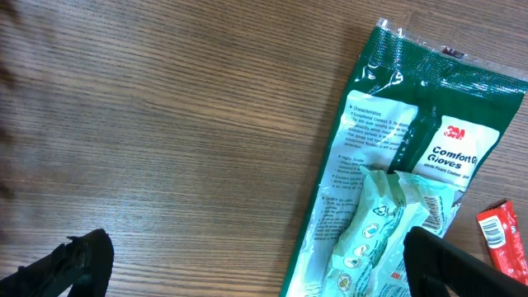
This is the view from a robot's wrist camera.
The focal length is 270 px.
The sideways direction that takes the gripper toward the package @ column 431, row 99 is right.
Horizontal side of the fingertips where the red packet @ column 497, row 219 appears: right
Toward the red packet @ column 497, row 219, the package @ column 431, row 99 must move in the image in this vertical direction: down.
